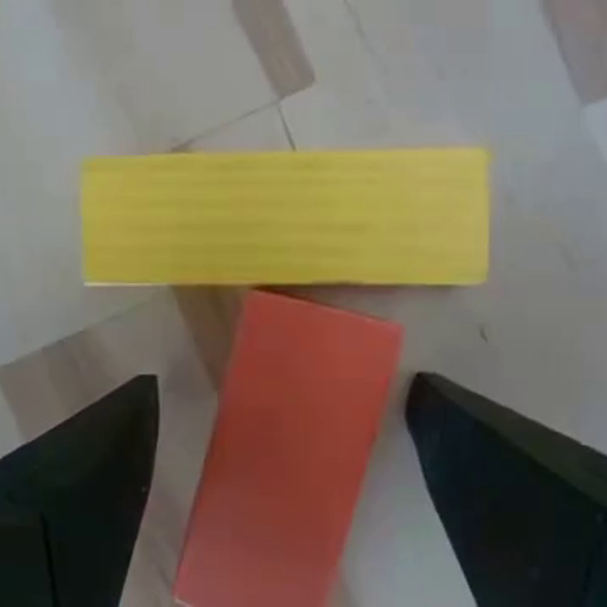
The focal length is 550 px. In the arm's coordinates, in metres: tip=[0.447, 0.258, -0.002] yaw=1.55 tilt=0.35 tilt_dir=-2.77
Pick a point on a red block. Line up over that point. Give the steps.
Red block: at (311, 370)
Going straight down, the gripper lands at: (289, 401)
Error right in the picture ~ 0.004 m
Error up in the picture ~ 0.009 m
Picture right, in the arm's axes = (cos(yaw), sin(yaw)) = (cos(1.55), sin(1.55)) = (0.021, 1.000)
Picture up, in the arm's axes = (-sin(yaw), cos(yaw)) = (-1.000, 0.021)
Move = error right * picture right + error up * picture up = 0.004 * (0.021, 1.000) + 0.009 * (-1.000, 0.021) = (-0.009, 0.004) m
New position = tip + move = (0.447, 0.258) + (-0.009, 0.004) = (0.438, 0.262) m
Distance to move = sqrt((-0.009)**2 + 0.004**2) = 0.010 m
Lined up already (within 0.02 m)? 0.010 < 0.02, so yes
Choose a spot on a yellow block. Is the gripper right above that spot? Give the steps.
Yellow block: at (277, 218)
Going straight down, the gripper lands at: (289, 401)
Error right in the picture ~ -0.002 m
Error up in the picture ~ 0.033 m
Picture right, in the arm's axes = (cos(yaw), sin(yaw)) = (cos(1.55), sin(1.55)) = (0.021, 1.000)
Picture up, in the arm's axes = (-sin(yaw), cos(yaw)) = (-1.000, 0.021)
Move = error right * picture right + error up * picture up = -0.002 * (0.021, 1.000) + 0.033 * (-1.000, 0.021) = (-0.033, -0.001) m
New position = tip + move = (0.447, 0.258) + (-0.033, -0.001) = (0.414, 0.257) m
Distance to move = sqrt((-0.033)**2 + (-0.001)**2) = 0.033 m
Lined up (within 0.02 m)? 0.033 >= 0.02, so no
